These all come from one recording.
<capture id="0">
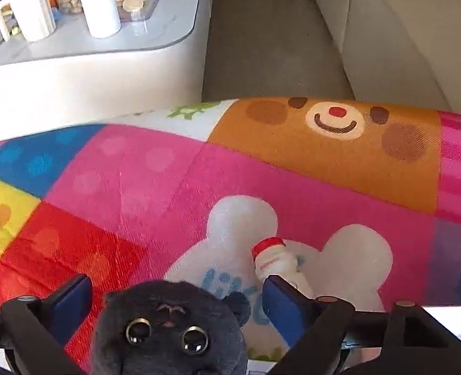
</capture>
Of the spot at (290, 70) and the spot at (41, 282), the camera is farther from the spot at (290, 70).
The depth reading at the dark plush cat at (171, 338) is 10.5 centimetres.
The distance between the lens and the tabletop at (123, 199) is 24.6 centimetres.
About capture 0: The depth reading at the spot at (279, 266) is 20.0 centimetres.
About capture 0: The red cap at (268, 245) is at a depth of 20.9 centimetres.
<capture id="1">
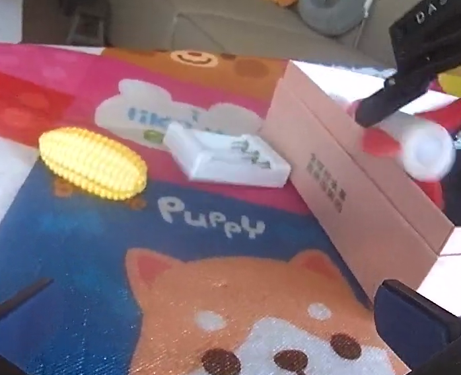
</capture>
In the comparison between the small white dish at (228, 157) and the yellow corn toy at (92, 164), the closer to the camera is the yellow corn toy.
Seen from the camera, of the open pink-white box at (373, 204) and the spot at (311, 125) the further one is the spot at (311, 125).
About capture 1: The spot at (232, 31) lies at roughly 123.0 centimetres from the camera.
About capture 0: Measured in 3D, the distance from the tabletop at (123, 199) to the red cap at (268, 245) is 10.8 centimetres.
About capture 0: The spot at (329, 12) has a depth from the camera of 119.7 centimetres.
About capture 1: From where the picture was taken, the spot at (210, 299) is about 22.1 centimetres away.
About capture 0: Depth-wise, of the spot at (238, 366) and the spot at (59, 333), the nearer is the spot at (59, 333).
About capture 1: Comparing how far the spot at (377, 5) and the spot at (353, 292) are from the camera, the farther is the spot at (377, 5).
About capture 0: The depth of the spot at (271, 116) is 29.5 centimetres.
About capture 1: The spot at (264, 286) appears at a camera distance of 24.1 centimetres.
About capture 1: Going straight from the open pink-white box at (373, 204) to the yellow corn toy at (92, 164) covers 14.9 centimetres.
